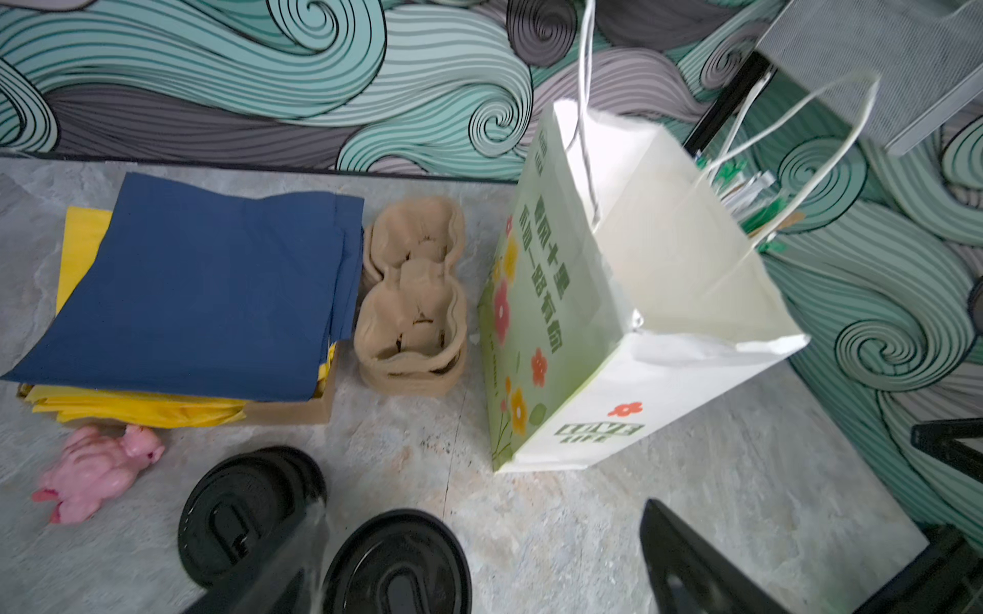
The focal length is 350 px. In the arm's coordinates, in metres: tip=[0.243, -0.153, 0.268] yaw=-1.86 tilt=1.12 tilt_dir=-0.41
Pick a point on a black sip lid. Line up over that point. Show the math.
Black sip lid: pixel (396, 563)
Where the gripper would land: (420, 558)
Offset right in the picture: about -0.015 m
Offset up in the picture: about -0.003 m
Picture right, in the arm's axes = (cos(yaw), sin(yaw)) = (cos(-1.86), sin(-1.86)) = (-0.285, -0.958)
Picture up, in the arm's axes = (-sin(yaw), cos(yaw)) = (0.958, -0.285)
Move = offset right * picture right + offset up * picture up = -0.015 * (-0.285, -0.958) + (-0.003) * (0.958, -0.285) = (0.001, 0.015) m
New position = tip + move = (0.243, -0.153) + (0.001, 0.015) = (0.244, -0.138) m
Distance to move = sqrt(0.001^2 + 0.015^2) = 0.015 m
Lined up to begin with (within 0.02 m)? 0.015 < 0.02, so yes
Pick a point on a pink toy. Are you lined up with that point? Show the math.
Pink toy: pixel (96, 471)
Where the gripper would land: (420, 558)
Offset right in the picture: about -0.231 m
Offset up in the picture: about 0.051 m
Picture right, in the arm's axes = (cos(yaw), sin(yaw)) = (cos(-1.86), sin(-1.86)) = (-0.285, -0.958)
Picture up, in the arm's axes = (-sin(yaw), cos(yaw)) = (0.958, -0.285)
Move = offset right * picture right + offset up * picture up = -0.231 * (-0.285, -0.958) + 0.051 * (0.958, -0.285) = (0.115, 0.207) m
New position = tip + move = (0.243, -0.153) + (0.115, 0.207) = (0.358, 0.054) m
Distance to move = sqrt(0.115^2 + 0.207^2) = 0.237 m
Lined up (within 0.02 m)? 0.237 >= 0.02, so no
